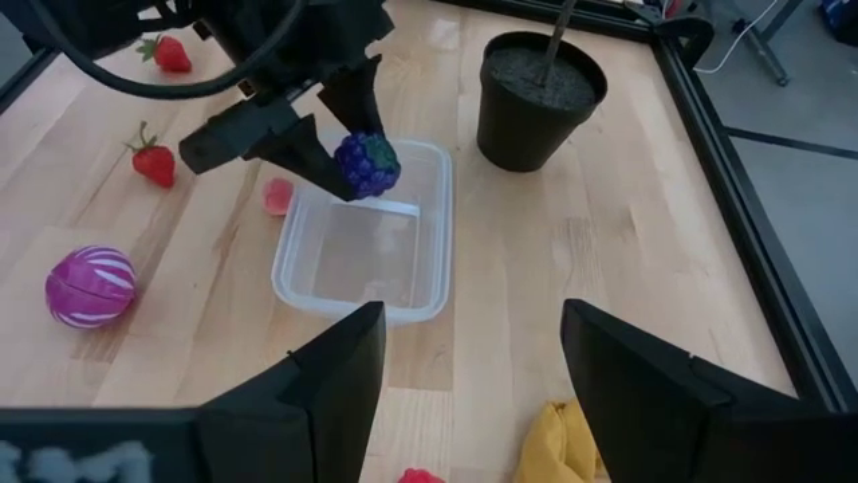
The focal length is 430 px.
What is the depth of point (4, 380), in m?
0.274
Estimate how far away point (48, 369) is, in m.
0.281
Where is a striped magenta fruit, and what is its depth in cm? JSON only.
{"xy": [90, 282], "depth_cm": 27.4}
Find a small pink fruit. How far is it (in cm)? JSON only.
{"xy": [278, 188], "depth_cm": 37.3}
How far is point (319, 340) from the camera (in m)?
0.081
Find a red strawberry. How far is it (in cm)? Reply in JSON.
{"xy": [153, 161], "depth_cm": 35.8}
